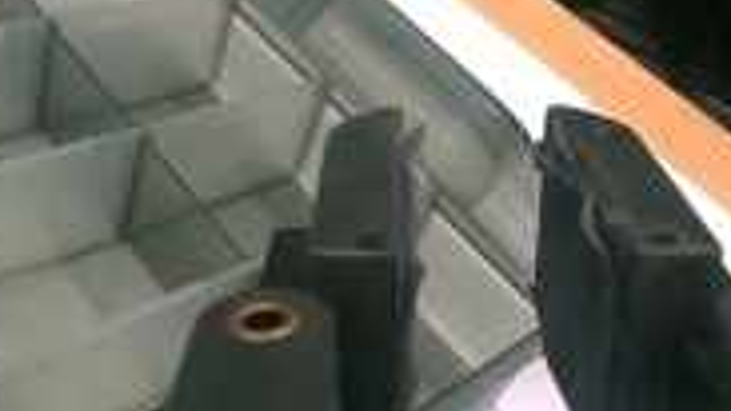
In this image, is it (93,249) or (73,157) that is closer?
(73,157)

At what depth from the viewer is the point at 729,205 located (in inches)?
15.33

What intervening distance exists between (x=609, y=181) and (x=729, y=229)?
0.909ft

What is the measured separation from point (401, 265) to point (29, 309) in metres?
0.169

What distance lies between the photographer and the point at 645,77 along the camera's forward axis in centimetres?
45.1

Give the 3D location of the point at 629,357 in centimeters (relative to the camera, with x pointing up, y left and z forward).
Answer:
(-1.3, -2.3, 7.6)

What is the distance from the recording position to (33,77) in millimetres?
245

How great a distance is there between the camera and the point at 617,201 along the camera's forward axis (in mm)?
82

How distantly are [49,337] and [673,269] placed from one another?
0.178 meters

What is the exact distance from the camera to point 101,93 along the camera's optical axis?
223mm

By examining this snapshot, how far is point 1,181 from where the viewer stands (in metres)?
0.196

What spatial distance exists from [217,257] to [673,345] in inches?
5.58

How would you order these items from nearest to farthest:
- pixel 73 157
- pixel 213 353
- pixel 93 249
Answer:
pixel 213 353 → pixel 73 157 → pixel 93 249

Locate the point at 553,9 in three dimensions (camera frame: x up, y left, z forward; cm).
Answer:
(11.0, -10.5, 47.4)

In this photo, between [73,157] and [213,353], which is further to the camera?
[73,157]

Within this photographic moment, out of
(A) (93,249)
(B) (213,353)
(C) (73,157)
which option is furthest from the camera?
(A) (93,249)

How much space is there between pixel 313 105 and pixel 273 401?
203mm

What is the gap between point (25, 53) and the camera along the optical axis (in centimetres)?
23.7

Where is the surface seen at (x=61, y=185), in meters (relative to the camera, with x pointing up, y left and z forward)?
(0.005, 0.072, 0.210)

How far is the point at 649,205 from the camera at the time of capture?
81 mm

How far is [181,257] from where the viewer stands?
8.59 inches
